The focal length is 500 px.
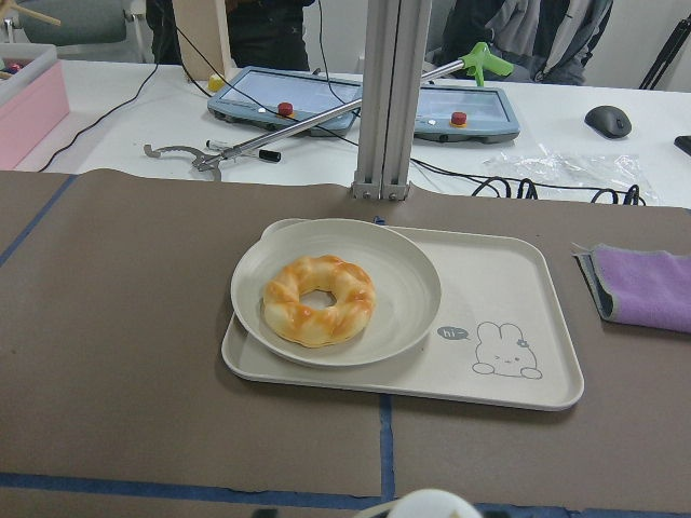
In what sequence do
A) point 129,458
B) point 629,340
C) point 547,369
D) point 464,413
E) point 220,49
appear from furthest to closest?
point 220,49
point 629,340
point 547,369
point 464,413
point 129,458

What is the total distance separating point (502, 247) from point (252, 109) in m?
0.630

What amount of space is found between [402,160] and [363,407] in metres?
0.308

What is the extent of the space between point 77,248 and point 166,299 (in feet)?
0.450

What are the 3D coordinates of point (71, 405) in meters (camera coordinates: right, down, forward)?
(-0.217, 0.113, 0.396)

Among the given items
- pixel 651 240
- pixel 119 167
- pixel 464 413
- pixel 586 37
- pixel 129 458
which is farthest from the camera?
pixel 586 37

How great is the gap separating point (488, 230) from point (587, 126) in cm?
63.4

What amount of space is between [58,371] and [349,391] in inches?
9.61

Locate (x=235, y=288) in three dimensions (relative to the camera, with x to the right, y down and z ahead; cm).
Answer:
(-10.2, 2.5, 46.4)

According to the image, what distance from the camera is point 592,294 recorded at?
1.709 feet

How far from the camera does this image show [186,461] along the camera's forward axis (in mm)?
365

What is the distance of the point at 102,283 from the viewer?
0.503 meters

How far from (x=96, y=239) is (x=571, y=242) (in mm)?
540

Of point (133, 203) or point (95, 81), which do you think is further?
point (95, 81)

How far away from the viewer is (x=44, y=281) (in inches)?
19.78

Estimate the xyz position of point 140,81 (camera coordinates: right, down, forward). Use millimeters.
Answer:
(-473, -417, 1157)

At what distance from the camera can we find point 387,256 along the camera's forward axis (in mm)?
534

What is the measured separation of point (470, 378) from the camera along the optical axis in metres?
0.430

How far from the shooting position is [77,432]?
0.379 m

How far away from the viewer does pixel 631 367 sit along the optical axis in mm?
447

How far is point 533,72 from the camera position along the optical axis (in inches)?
54.02

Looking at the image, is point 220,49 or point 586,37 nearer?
point 220,49
